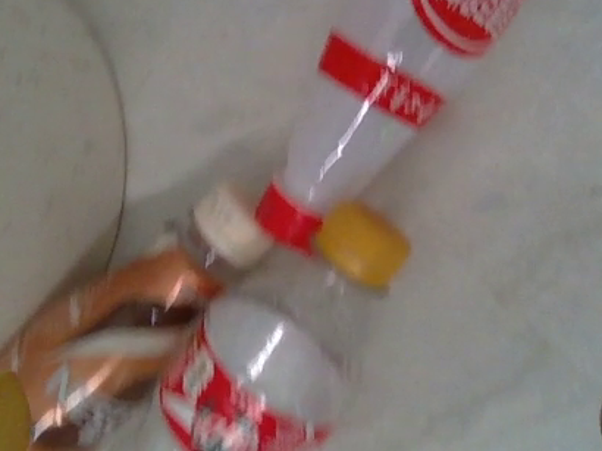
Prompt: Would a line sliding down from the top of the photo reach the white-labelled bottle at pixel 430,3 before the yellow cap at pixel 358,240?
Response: yes

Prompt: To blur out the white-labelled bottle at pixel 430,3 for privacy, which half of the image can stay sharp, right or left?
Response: left

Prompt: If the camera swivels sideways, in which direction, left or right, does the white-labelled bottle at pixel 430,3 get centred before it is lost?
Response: right

